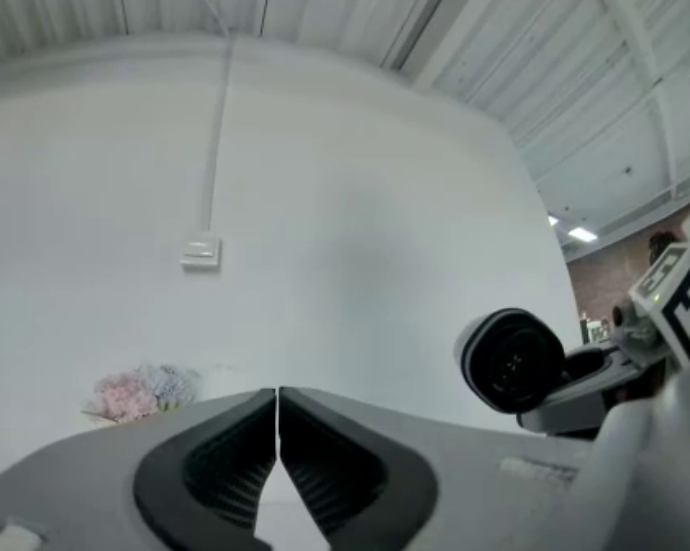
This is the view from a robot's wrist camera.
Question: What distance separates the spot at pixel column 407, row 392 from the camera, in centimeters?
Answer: 67.4

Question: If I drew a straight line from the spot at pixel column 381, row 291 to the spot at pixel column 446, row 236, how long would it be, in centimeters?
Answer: 39.5

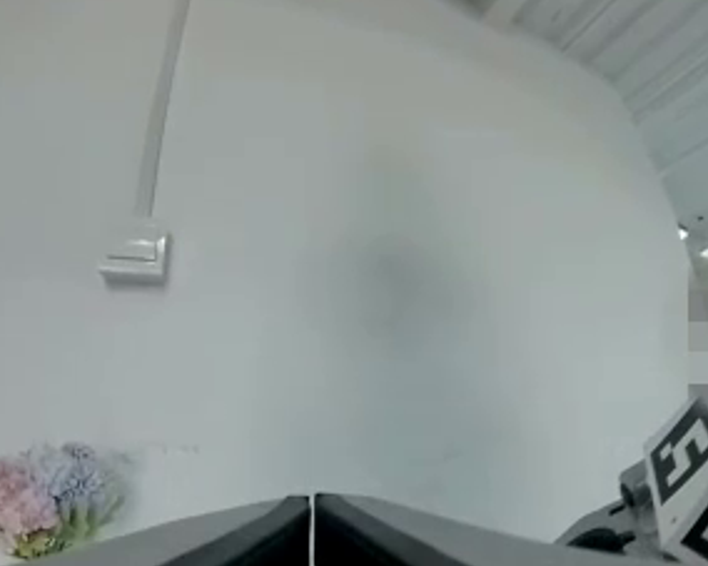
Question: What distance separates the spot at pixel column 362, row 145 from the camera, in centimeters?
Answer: 74.2

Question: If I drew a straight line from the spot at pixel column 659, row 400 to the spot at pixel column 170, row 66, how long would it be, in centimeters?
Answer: 146.6

